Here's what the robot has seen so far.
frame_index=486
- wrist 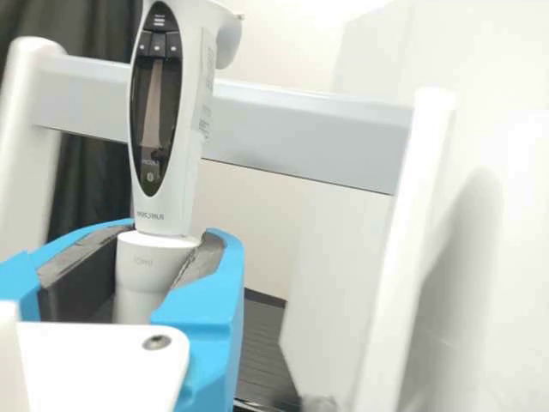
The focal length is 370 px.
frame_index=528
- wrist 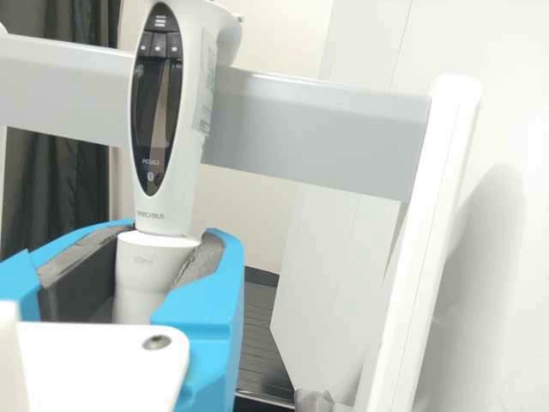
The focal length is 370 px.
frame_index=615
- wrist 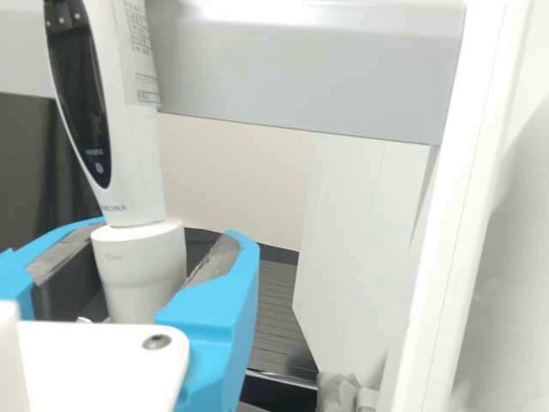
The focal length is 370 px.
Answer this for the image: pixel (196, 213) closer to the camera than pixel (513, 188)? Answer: No.
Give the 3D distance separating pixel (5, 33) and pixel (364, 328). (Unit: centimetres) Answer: 29.9 cm.
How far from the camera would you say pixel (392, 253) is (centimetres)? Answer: 26.7 cm.
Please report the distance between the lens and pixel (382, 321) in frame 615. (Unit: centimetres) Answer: 27.9 cm.
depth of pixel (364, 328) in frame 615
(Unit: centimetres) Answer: 30.5 cm.
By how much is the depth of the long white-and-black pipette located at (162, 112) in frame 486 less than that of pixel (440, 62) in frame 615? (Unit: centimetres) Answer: 2.3 cm.
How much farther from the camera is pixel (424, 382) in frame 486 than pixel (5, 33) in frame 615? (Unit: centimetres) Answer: 8.0 cm.
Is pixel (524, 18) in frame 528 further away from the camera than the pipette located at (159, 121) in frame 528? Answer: Yes.
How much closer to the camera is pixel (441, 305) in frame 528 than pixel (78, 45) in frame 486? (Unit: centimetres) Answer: 77.1 cm.
